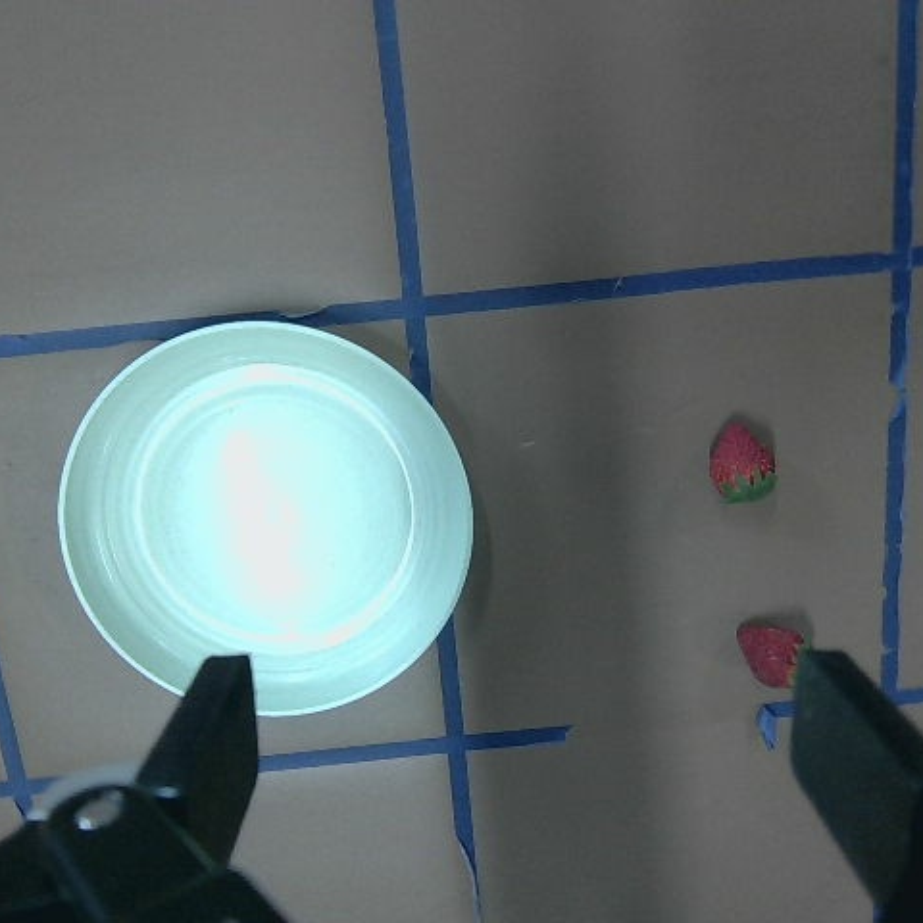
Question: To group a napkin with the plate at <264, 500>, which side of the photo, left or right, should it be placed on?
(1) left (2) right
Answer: (1)

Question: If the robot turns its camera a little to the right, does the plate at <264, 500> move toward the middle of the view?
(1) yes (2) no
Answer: (2)

